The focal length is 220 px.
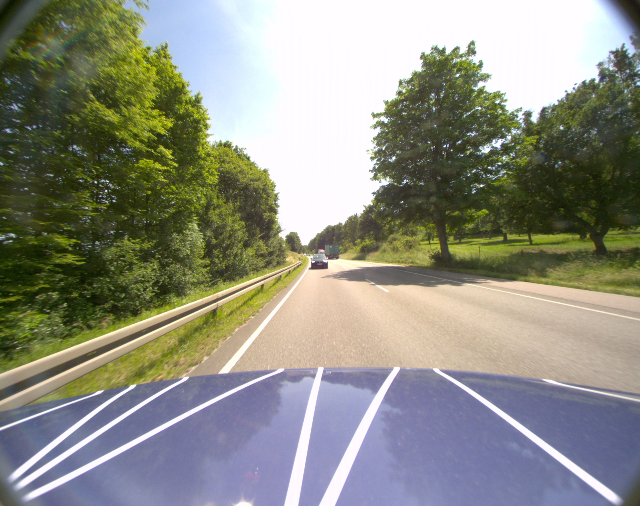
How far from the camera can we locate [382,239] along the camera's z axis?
52.6 metres

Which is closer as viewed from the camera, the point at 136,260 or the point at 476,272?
the point at 136,260

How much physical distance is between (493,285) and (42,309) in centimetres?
1489

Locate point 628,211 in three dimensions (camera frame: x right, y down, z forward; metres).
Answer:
(24.75, -3.54, 18.09)

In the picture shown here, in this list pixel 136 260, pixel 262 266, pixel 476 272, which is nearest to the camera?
pixel 136 260

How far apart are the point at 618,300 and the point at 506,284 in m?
3.36

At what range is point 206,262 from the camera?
12.4 m

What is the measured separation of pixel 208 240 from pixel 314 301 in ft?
25.8

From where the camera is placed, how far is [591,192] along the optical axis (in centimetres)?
1833

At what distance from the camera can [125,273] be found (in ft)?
23.2

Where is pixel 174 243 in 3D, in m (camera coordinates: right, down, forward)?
(-6.04, -0.51, 9.27)

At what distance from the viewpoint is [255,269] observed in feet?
55.2

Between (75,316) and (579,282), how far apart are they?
20.3 meters

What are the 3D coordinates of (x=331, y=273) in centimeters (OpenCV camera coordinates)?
(87, 150, 1878)

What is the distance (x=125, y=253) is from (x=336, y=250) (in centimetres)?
4863

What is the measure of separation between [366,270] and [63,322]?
18802mm

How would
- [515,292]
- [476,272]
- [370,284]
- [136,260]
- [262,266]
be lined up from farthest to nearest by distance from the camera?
1. [262,266]
2. [476,272]
3. [370,284]
4. [515,292]
5. [136,260]

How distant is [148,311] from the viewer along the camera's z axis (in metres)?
7.67

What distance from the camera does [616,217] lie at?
17489 mm

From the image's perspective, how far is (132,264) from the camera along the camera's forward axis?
677 centimetres

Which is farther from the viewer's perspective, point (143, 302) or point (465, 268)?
point (465, 268)

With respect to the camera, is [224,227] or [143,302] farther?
[224,227]

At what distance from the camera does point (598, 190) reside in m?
17.8
